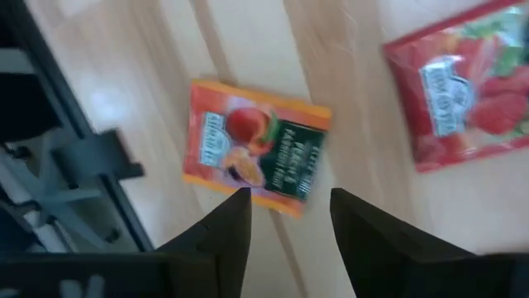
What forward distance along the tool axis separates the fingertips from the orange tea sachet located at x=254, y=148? About 44 mm.
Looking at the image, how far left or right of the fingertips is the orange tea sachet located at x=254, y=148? Left by 17 mm.
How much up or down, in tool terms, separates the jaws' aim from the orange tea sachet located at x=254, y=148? Up by 5 mm.
